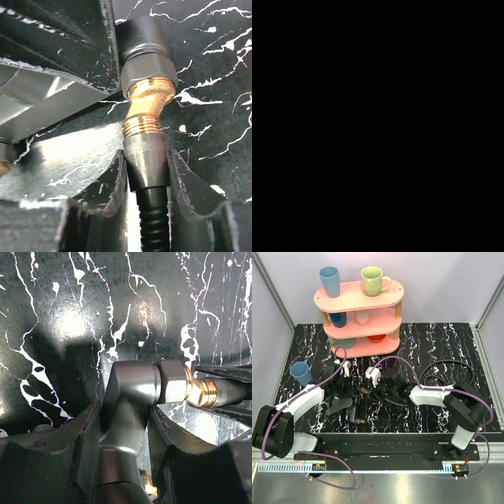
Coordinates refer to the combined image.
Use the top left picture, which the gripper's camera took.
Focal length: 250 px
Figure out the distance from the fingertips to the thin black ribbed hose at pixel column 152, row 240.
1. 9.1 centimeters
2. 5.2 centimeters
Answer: 2. 5.2 centimeters
